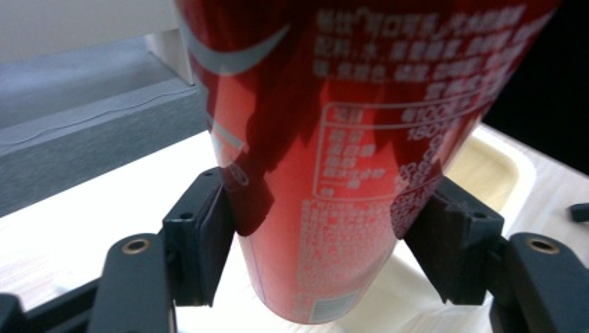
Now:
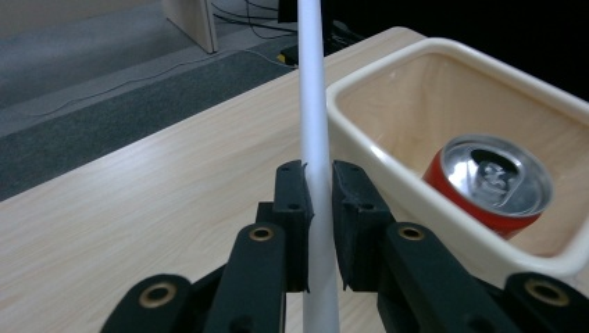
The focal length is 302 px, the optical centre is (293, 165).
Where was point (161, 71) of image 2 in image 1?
[142, 102]
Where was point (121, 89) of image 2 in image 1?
[100, 119]
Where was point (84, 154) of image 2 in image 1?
[57, 184]
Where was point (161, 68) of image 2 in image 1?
[142, 99]
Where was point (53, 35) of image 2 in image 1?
[33, 65]
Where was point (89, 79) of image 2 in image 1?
[67, 109]
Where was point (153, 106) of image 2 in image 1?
[132, 135]
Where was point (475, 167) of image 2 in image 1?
hidden
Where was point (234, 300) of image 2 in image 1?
on the gripper
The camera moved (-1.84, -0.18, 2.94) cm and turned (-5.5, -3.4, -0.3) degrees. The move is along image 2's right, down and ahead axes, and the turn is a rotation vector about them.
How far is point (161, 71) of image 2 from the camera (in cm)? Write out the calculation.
In image 1: (142, 102)
Lens distortion: small
With the camera's turn undone = (142, 102) rotated by (5.5, 3.4, 0.3) degrees = (161, 72)
Parallax in y = 72 - 71 = 1 px, too small to triangulate
Depth by eye ≈ 151.4 cm
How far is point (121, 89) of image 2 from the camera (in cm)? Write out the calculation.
In image 1: (100, 119)
Lens distortion: small
With the camera's turn undone = (100, 119) rotated by (5.5, 3.4, 0.3) degrees = (121, 90)
Parallax in y = 90 - 89 = 1 px, too small to triangulate
Depth by eye ≈ 141.0 cm
